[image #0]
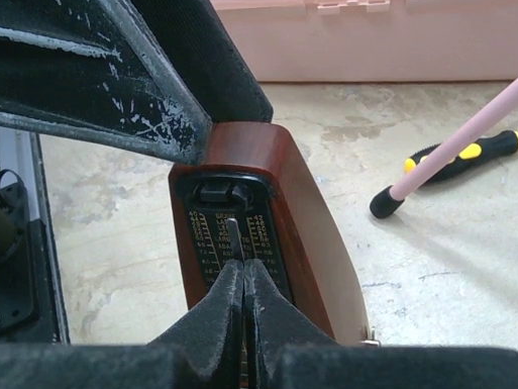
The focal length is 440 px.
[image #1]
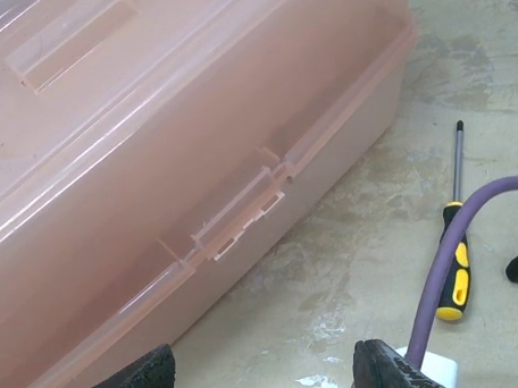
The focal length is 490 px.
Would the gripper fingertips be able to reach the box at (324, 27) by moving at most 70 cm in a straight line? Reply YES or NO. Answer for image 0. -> YES.
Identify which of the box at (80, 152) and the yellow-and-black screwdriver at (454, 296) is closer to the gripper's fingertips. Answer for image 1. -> The box.
